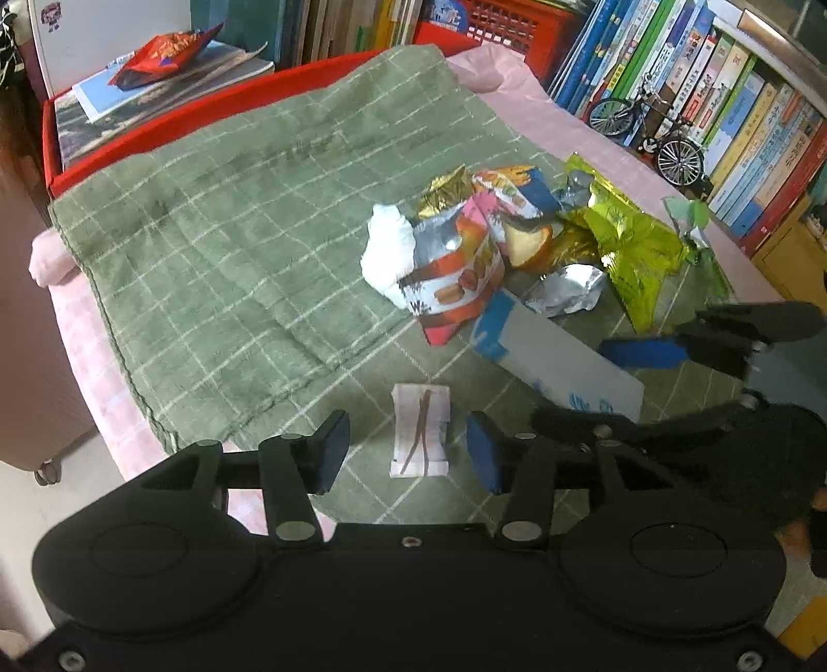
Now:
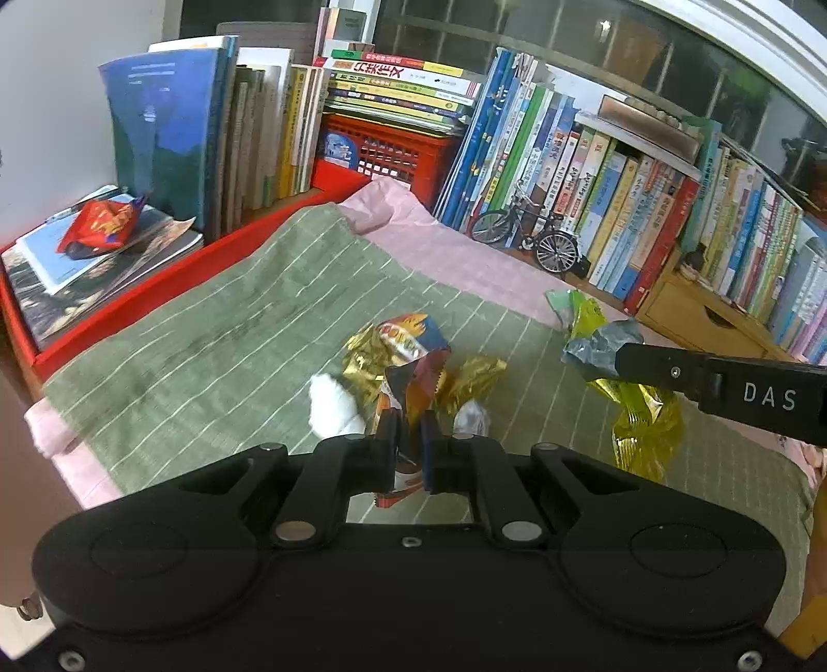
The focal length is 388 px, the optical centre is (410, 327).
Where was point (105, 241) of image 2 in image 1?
[159, 64]
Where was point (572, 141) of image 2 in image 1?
[709, 45]
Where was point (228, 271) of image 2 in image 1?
[297, 97]
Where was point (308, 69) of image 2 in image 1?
out of view
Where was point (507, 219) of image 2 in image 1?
[630, 112]
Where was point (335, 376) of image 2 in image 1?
[407, 217]
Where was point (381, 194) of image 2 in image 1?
[491, 60]
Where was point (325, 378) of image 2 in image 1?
[391, 209]
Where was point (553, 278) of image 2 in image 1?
[673, 188]
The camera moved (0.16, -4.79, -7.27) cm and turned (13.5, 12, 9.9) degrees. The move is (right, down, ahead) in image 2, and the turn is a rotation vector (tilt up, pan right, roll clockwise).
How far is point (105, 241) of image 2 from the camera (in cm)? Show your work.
In image 1: (159, 64)
Lens distortion: too large to triangulate
Estimated depth ≈ 28.7 cm
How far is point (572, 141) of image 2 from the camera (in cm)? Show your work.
In image 1: (709, 45)
Lens distortion: too large to triangulate
Estimated depth ≈ 47.3 cm
